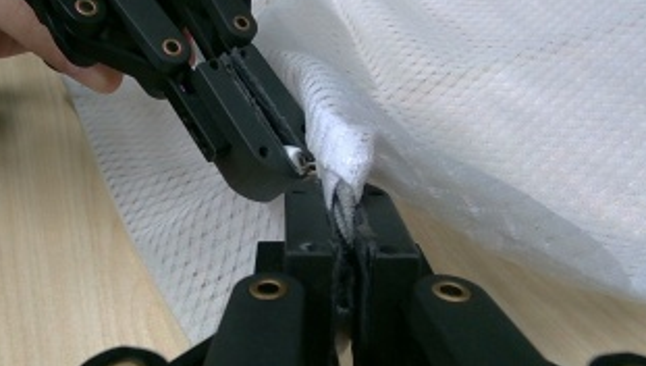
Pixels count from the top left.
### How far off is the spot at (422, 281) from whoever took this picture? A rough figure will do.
About 7 cm.

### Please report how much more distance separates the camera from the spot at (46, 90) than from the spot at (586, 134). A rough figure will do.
About 6 cm.

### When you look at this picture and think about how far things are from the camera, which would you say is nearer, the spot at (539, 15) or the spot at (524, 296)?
The spot at (524, 296).

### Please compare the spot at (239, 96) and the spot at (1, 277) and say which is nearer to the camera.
The spot at (239, 96).

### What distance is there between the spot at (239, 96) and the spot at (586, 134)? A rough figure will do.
About 17 cm.

